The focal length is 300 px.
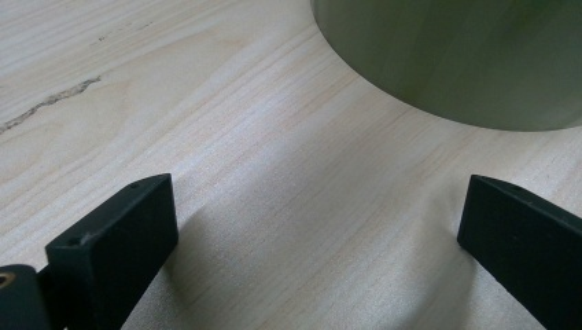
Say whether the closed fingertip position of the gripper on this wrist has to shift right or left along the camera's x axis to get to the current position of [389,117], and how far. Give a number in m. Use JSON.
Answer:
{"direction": "right", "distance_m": 0.030}

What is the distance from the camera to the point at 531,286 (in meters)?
0.07

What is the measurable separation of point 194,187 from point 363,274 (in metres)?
0.06

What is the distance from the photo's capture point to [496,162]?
4.38 inches

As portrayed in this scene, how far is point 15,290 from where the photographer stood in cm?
4.8

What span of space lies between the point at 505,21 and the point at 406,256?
0.238 ft

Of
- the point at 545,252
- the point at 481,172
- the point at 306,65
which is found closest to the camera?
the point at 545,252

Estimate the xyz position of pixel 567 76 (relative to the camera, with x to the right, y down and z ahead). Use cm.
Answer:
(8.3, -2.7, 8.9)

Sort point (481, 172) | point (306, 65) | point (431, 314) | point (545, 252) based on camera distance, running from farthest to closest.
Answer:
1. point (306, 65)
2. point (481, 172)
3. point (431, 314)
4. point (545, 252)

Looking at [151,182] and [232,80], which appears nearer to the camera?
[151,182]

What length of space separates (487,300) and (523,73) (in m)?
0.07

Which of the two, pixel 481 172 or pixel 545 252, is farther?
pixel 481 172

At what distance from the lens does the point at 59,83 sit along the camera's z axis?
12.8cm

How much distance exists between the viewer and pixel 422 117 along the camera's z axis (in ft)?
0.39

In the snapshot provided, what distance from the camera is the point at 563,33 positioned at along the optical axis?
0.252ft

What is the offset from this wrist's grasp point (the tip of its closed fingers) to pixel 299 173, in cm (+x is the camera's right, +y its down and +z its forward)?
(-0.6, -0.4, -0.5)

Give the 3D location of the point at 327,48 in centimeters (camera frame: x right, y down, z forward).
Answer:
(1.7, -5.4, 13.7)

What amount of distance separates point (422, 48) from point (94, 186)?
124 mm

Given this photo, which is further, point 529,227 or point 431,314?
point 431,314

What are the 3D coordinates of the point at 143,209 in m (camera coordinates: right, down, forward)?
(-0.035, 0.010, 0.070)

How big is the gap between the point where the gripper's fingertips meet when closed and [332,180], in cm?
0.8

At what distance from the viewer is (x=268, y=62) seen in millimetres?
133

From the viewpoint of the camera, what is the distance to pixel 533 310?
6.7 cm

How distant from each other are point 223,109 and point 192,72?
1.00 inches

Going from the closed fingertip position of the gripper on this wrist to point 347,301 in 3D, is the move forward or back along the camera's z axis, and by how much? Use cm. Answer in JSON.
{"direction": "back", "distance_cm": 2.3}

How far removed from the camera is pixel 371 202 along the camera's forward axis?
4.10 inches
